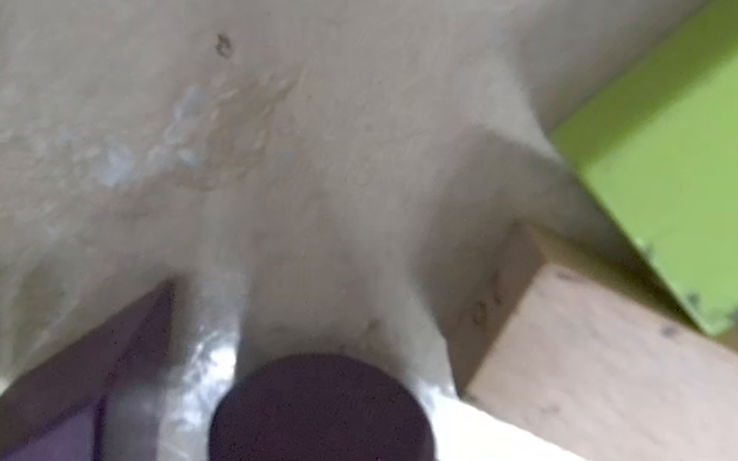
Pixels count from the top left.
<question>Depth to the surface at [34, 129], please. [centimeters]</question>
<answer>8.7 centimeters.</answer>
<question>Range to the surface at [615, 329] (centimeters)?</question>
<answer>8.2 centimeters.</answer>
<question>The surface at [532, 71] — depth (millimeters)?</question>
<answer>83 millimeters.</answer>
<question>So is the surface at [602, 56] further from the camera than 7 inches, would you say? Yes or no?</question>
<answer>No.</answer>
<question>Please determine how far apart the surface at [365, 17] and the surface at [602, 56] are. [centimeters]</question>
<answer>3.4 centimeters.</answer>
